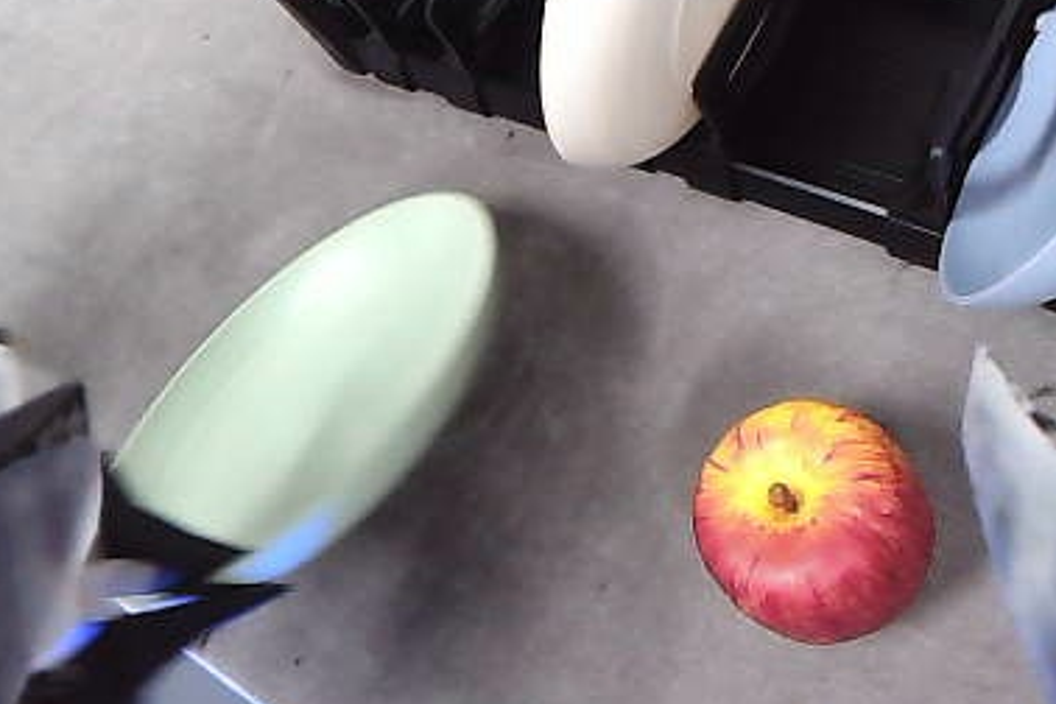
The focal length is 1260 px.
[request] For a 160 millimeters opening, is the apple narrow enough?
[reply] Yes.
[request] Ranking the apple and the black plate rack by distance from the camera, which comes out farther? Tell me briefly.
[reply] That would be the black plate rack.
